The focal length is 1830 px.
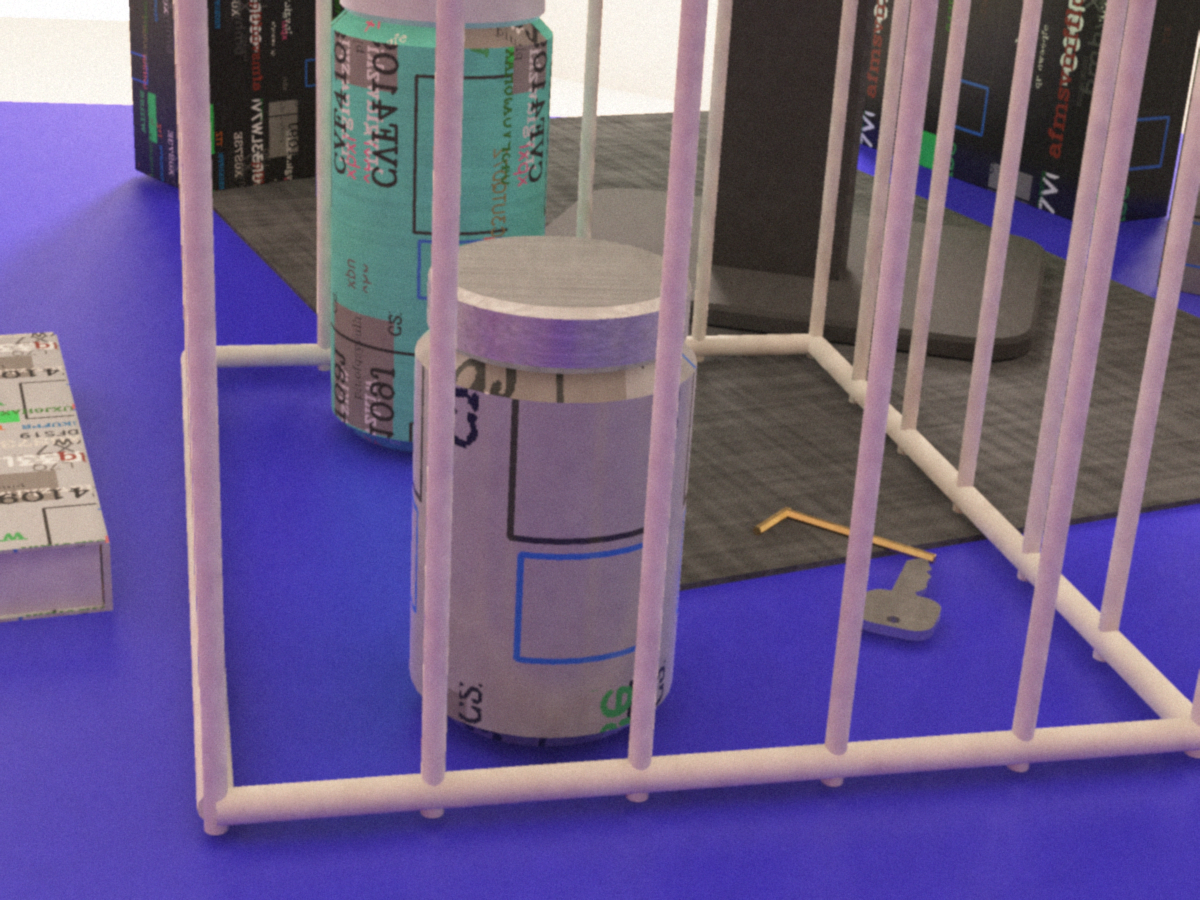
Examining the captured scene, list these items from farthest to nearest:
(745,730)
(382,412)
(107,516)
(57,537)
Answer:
1. (382,412)
2. (107,516)
3. (57,537)
4. (745,730)

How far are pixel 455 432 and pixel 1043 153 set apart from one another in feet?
2.012

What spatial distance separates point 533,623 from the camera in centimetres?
41.3

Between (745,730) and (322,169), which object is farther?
(322,169)

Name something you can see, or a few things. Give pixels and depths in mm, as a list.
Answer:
- hex key (840, 531): 551 mm
- monitor (789, 201): 759 mm

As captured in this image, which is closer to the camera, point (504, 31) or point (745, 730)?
point (745, 730)

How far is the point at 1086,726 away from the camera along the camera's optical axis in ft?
1.431

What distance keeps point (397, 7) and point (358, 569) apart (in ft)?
0.544

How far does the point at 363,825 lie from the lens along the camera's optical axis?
40.2cm

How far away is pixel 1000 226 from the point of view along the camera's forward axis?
21.16 inches

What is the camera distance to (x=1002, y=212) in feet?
1.758

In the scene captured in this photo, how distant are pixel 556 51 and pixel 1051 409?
430.1cm

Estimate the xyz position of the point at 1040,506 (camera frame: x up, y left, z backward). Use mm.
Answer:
(-16, -125, -520)

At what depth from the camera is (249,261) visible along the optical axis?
2.583ft

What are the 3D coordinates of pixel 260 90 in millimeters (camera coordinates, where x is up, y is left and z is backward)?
(173, 164, -882)

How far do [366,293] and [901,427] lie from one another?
0.602 ft

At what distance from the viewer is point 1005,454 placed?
0.621 m

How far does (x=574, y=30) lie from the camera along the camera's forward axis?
4631mm
